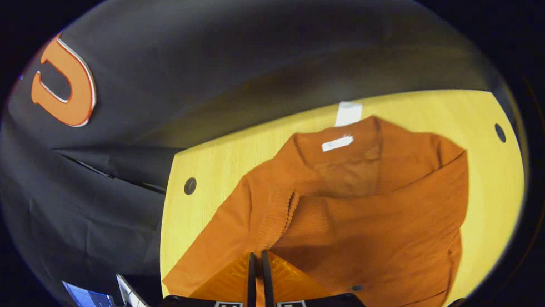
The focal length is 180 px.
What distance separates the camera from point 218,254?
0.314 meters

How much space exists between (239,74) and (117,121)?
10.31 inches

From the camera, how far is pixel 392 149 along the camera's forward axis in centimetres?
25.8

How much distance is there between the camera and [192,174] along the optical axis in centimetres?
48.5

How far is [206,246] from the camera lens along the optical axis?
13.41 inches

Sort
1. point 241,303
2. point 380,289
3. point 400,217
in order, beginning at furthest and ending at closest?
point 400,217, point 380,289, point 241,303

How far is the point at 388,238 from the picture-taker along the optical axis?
0.589 feet

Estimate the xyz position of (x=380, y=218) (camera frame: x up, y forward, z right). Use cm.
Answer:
(-9.5, 20.0, 15.3)

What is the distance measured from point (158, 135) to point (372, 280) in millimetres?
519

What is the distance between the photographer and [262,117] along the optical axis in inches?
15.44

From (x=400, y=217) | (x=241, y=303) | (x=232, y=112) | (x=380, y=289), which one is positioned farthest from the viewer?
(x=232, y=112)

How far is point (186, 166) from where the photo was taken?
0.522 meters

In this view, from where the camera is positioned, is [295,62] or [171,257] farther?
[171,257]

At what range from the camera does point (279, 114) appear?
0.388 metres

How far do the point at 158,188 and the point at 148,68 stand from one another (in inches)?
28.21

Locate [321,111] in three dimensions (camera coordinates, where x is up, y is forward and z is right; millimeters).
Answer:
(107, 376, 109)

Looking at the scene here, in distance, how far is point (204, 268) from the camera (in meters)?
0.312

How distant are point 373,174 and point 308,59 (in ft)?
0.727

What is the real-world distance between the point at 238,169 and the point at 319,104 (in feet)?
0.807

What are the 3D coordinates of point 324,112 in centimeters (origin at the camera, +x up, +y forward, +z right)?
(10.3, 37.3, 11.3)

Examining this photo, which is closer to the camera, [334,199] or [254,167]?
[334,199]

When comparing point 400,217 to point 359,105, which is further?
point 359,105

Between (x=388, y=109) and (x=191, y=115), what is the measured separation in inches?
15.58
